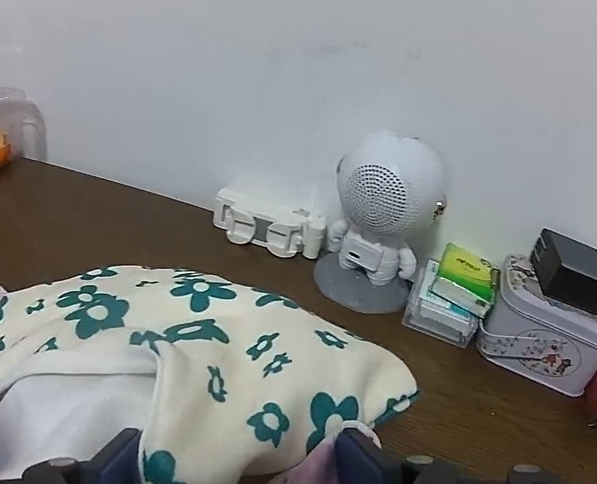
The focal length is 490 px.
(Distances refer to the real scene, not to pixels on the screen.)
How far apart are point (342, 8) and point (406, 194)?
163mm

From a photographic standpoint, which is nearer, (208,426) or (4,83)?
(208,426)

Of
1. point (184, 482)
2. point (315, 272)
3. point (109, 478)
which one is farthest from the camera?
point (315, 272)

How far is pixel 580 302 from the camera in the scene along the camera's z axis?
0.320 m

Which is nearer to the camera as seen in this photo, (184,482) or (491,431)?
(184,482)

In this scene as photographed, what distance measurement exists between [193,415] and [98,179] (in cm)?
44.1

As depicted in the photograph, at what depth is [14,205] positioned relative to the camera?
1.417ft

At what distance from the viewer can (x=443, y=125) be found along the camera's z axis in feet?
1.225

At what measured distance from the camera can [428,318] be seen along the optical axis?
365 mm

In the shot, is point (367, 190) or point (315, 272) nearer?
point (367, 190)

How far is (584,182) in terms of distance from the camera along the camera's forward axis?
342 mm

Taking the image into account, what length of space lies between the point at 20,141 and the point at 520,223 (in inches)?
22.03

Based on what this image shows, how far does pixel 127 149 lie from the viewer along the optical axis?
49.7 cm

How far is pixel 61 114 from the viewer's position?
0.510m

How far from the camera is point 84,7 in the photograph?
0.440 m

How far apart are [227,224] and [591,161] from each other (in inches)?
12.55

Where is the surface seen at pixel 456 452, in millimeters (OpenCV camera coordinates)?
(101, 126, 270)

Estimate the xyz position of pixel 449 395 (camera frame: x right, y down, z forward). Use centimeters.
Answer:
(10.6, 10.2, 31.3)

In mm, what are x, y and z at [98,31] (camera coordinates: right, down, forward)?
(-199, -229, 447)

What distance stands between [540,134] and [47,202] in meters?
0.453

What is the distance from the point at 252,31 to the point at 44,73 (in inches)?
10.69

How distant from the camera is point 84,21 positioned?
44.8 centimetres

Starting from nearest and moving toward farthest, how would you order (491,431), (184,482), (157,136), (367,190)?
(184,482) → (491,431) → (367,190) → (157,136)
